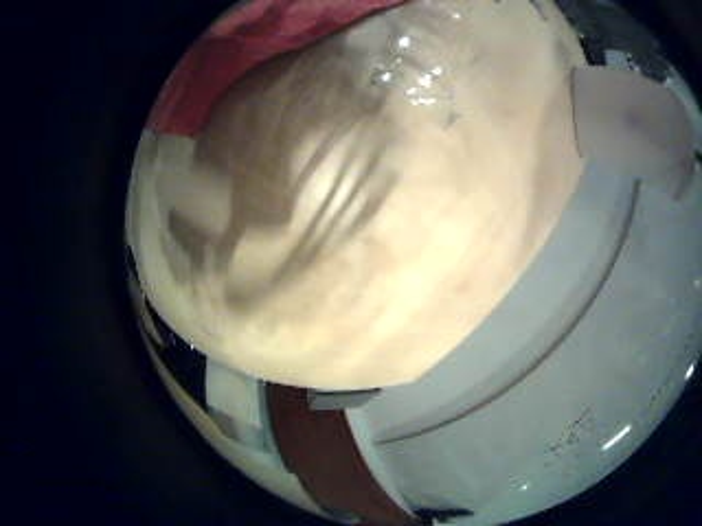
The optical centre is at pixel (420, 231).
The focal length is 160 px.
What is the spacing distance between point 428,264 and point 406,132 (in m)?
0.099

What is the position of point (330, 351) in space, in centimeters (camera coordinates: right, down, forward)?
(-9.5, 12.6, 13.4)

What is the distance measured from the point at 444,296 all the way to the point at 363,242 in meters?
0.111

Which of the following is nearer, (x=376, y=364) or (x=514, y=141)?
(x=514, y=141)

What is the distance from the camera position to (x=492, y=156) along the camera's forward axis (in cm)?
11.7

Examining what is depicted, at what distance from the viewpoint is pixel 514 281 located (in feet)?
0.804

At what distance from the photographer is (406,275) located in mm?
131

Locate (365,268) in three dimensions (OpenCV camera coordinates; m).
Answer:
(-0.039, 0.026, 0.111)

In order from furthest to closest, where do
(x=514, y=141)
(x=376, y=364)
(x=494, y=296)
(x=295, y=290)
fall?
1. (x=494, y=296)
2. (x=376, y=364)
3. (x=514, y=141)
4. (x=295, y=290)

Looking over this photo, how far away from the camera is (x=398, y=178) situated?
0.094 meters

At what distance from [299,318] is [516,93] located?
0.851 ft

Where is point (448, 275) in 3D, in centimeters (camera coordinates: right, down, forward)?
(2.6, 4.2, 15.5)

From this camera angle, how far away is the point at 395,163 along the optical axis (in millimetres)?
90

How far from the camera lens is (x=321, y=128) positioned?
64mm

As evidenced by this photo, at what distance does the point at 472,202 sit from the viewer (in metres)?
0.128

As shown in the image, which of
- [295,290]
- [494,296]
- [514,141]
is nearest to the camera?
[295,290]

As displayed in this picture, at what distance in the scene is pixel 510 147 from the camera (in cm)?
12.1

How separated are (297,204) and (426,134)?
0.083 metres

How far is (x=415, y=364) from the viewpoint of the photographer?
0.770ft

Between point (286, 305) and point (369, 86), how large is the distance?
0.497 feet

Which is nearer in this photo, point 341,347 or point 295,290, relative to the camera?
point 295,290

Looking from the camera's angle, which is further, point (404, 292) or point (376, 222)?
point (404, 292)

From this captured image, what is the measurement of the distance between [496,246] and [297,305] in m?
0.195
